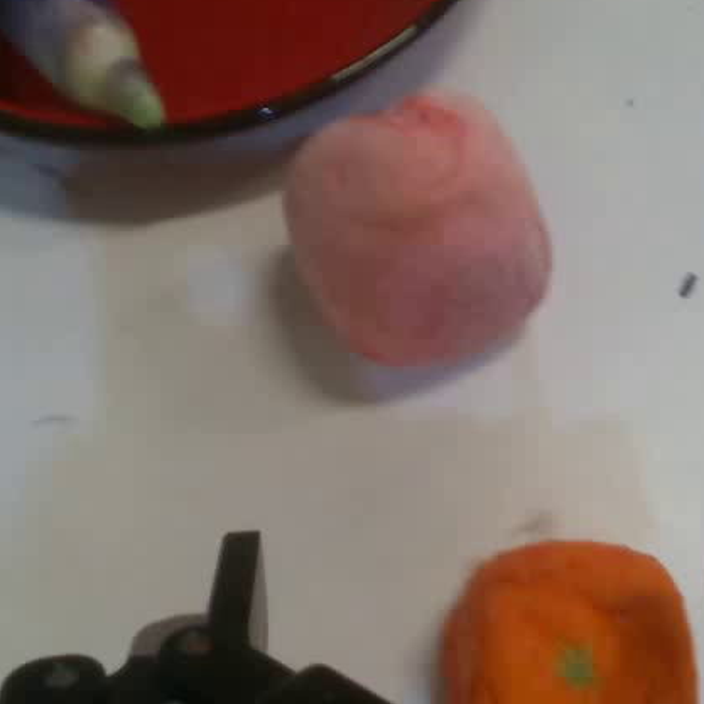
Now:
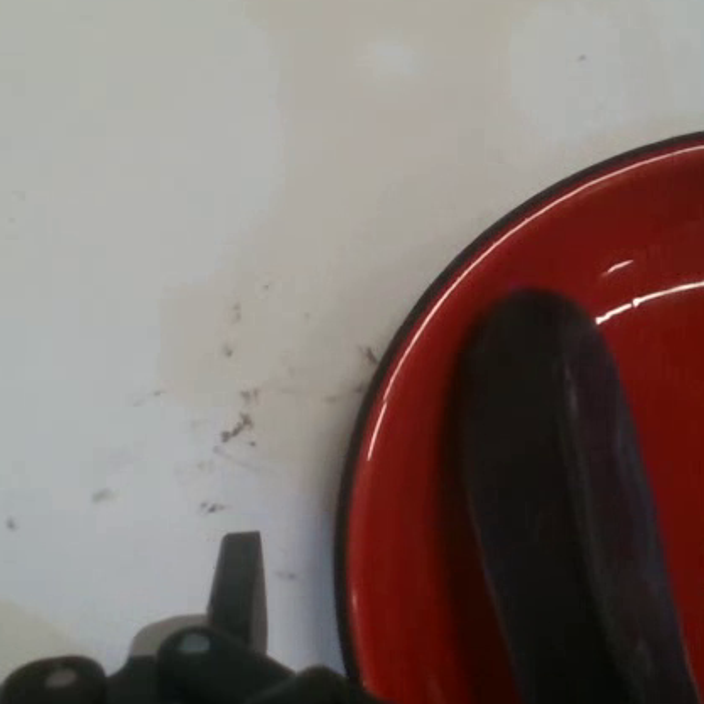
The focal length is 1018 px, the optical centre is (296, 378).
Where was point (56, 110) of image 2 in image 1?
out of view
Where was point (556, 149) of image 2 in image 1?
out of view
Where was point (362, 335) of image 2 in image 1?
out of view
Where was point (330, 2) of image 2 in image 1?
out of view
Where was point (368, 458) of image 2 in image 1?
out of view
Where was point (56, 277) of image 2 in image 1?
out of view
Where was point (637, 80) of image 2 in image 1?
out of view
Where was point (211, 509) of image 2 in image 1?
out of view
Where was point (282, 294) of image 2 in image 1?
out of view
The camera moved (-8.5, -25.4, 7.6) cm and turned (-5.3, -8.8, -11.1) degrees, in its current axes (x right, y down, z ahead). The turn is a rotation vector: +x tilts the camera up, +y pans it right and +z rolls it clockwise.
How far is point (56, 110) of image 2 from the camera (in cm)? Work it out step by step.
Same point in image 1: out of view, so can't triangulate
Depth: about 37.6 cm
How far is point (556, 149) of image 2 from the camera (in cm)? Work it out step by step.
Same point in image 1: out of view, so can't triangulate
Depth: about 33.7 cm
